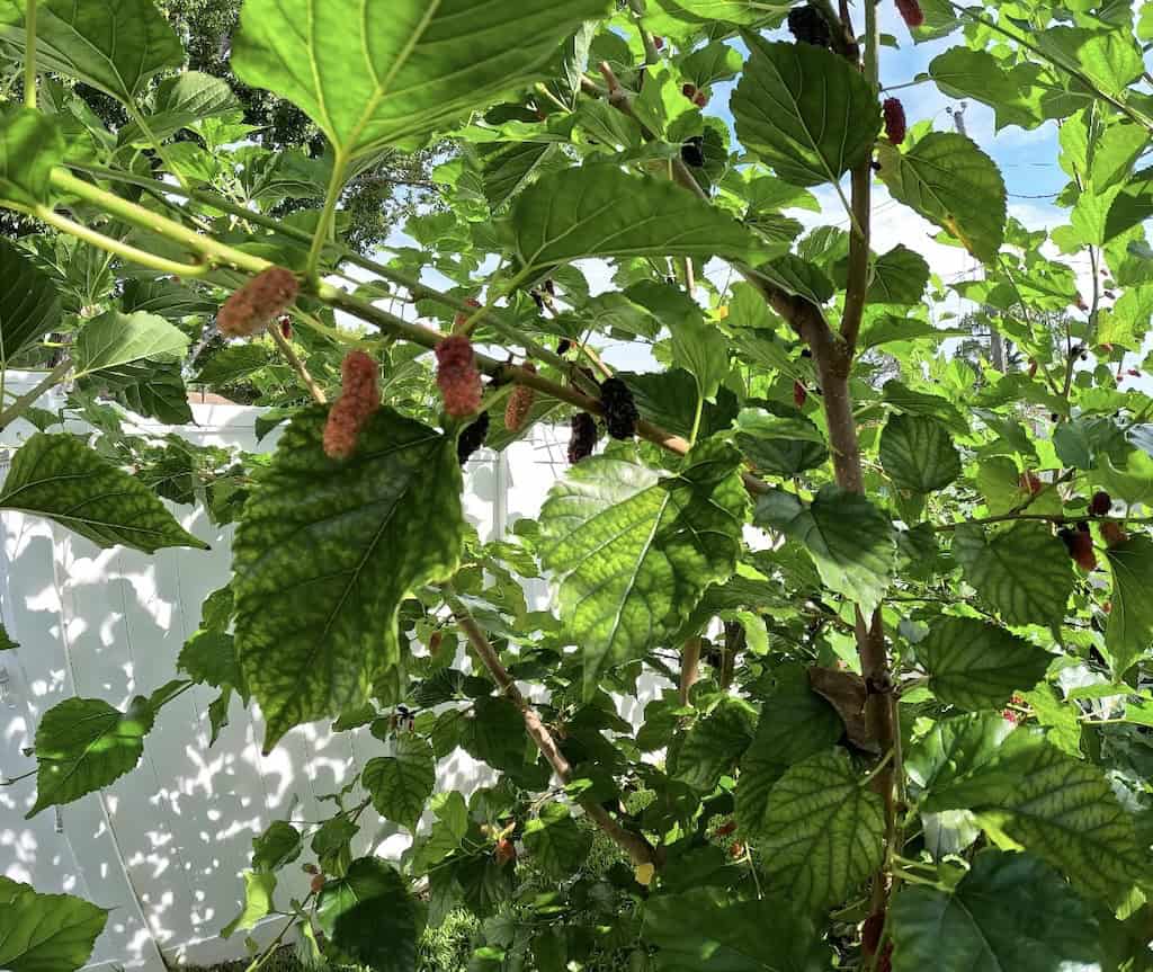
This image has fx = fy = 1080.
> Between the green leaf at x=339, y=562 and the mulberry fruit at x=351, y=404, how far is it? [cm]
about 4.5 centimetres
> If I'm looking through this camera, how far away is the green leaf at x=339, y=562? [cm]
about 30.7 centimetres
> Would you say pixel x=414, y=17 or the mulberry fruit at x=351, y=404 is farther from the camera?
the mulberry fruit at x=351, y=404
> Depth of pixel x=343, y=10 from the viewer? [cm]
about 25.0 centimetres
> What distance separates pixel x=347, y=549 from the camera? [cm]
about 30.9 centimetres
> Compute the depth of pixel x=610, y=220 in camera coordinates. [cm]
about 31.3 centimetres
